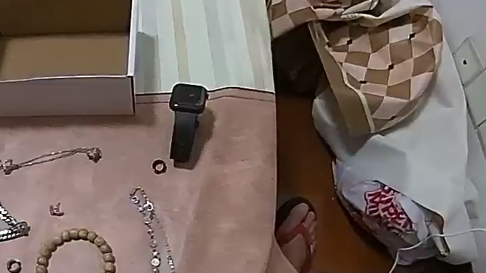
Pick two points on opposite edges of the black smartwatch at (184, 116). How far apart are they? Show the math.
Actual size ~ 8.1 cm
Edges: (175, 165), (191, 84)
Apparent size = sqrt((191 - 175)**2 + (165 - 84)**2) = 83 px
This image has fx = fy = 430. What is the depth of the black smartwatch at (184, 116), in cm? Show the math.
Depth = focal length * actual size / apparent size = 430 * 8.1 / 83 = 42.0 cm
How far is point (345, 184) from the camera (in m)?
0.850
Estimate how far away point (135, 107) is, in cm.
44.3
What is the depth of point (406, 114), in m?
0.779
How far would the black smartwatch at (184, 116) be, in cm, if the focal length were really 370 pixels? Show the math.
Depth = focal length * actual size / apparent size = 370 * 8.1 / 83 = 36.1 cm
